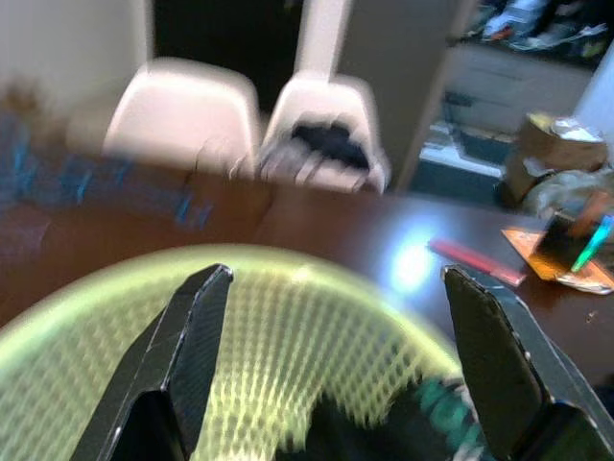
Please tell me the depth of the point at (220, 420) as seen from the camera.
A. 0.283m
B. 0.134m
A. 0.283m
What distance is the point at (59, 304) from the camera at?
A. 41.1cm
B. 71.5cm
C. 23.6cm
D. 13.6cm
C. 23.6cm
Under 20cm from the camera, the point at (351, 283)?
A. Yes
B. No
B. No
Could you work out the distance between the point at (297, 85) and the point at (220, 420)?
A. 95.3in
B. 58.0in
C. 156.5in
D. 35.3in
D. 35.3in
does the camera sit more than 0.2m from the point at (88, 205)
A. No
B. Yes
B. Yes
